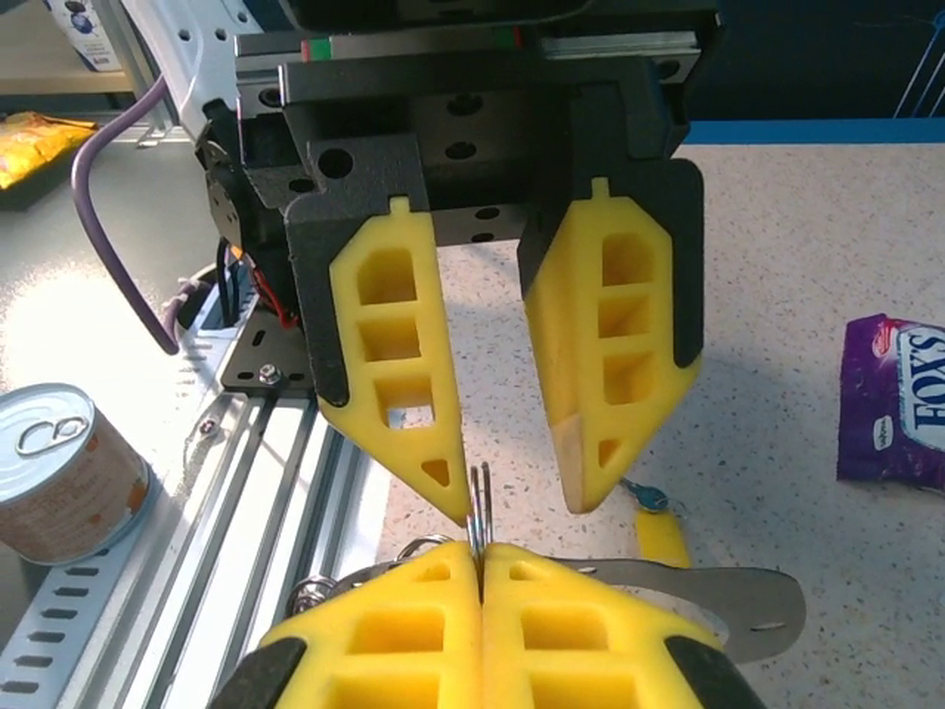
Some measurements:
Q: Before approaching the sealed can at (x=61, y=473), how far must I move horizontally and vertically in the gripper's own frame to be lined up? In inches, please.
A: left by 7.8 and down by 3.8
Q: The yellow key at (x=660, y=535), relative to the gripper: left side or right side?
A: right
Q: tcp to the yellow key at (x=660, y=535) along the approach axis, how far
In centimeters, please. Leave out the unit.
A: 16.0
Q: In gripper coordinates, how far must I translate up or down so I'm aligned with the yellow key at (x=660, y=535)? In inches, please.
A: down by 5.5
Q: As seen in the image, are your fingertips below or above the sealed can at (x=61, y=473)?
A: below
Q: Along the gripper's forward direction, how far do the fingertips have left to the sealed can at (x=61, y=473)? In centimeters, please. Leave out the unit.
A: 15.0
